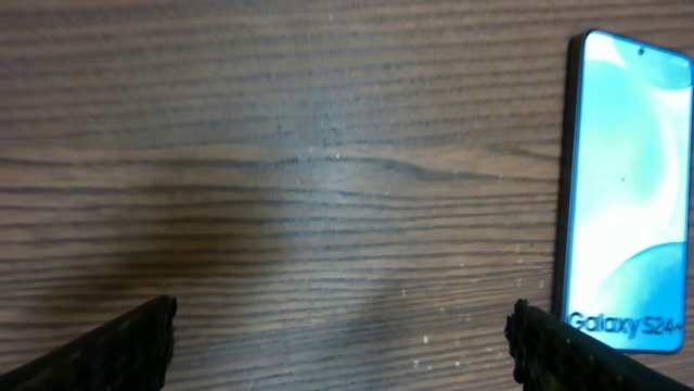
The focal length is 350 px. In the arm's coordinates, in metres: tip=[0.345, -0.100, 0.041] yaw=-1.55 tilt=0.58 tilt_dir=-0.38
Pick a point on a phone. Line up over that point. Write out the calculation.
Phone: pixel (620, 276)
Going straight down, the gripper lands at: (315, 288)
Error right in the image ≈ 0.149 m
Error up in the image ≈ 0.002 m
Image right, in the arm's axes = (cos(yaw), sin(yaw)) = (cos(-1.55), sin(-1.55)) = (0.021, -1.000)
Image up, in the arm's axes = (-sin(yaw), cos(yaw)) = (1.000, 0.021)
Move = error right × image right + error up × image up = 0.149 × (0.021, -1.000) + 0.002 × (1.000, 0.021) = (0.005, -0.149) m
Goal = tip + move = (0.345, -0.100) + (0.005, -0.149) = (0.350, -0.249) m
Length of the move = √(0.005² + (-0.149)²) = 0.149 m
Lined up before the move (within 0.02 m)? 0.149 ≥ 0.02, so no
